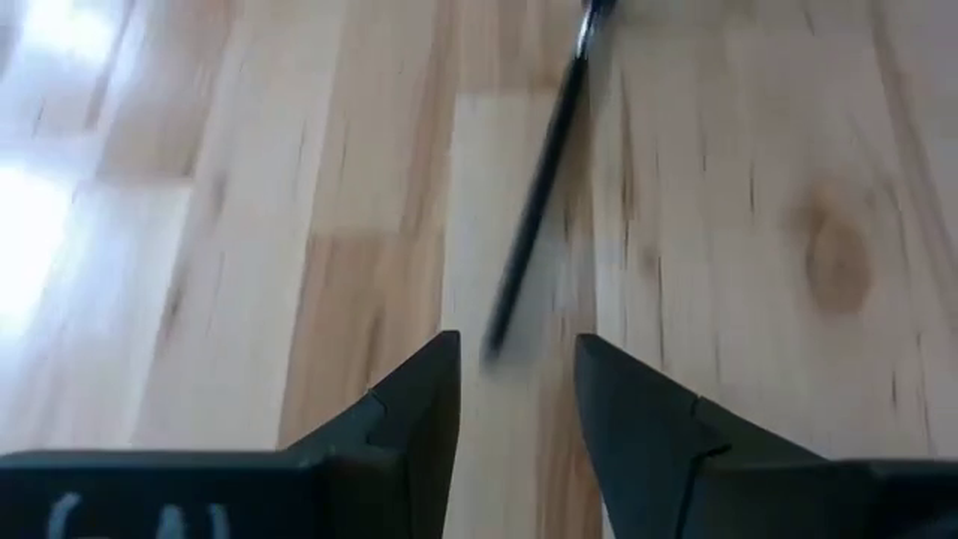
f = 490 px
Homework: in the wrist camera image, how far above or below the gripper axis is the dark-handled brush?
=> up 33 millimeters
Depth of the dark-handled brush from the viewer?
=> 150 millimeters
